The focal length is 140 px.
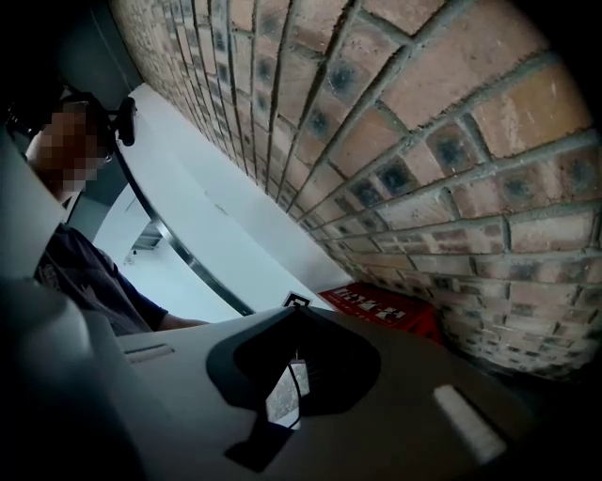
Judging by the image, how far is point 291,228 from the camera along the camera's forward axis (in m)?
0.637

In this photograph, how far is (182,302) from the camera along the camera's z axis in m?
0.771

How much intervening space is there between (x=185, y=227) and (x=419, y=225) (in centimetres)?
94.7

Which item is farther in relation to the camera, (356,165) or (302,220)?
(302,220)

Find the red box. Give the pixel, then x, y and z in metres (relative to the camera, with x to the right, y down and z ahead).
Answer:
(381, 305), at (0.255, 0.214, 0.385)

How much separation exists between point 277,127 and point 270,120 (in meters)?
0.021

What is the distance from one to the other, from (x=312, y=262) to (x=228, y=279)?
469mm

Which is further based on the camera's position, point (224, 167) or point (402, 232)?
point (224, 167)

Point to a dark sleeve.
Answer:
[139,304]

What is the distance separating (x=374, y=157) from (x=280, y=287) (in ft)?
2.434

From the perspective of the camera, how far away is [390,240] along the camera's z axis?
0.251 metres

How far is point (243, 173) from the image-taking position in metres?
0.591

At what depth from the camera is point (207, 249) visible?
689 mm

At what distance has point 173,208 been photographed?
645 millimetres

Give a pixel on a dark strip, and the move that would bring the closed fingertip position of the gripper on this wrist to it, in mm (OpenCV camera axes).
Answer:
[189,264], offset (-597, 95, 555)

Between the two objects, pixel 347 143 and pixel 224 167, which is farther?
pixel 224 167

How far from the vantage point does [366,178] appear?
19.1cm

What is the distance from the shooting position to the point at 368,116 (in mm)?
119

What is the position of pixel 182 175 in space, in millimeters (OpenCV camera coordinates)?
(-648, -344, 615)

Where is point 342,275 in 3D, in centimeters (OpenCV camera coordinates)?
(21.4, 19.0, 67.8)
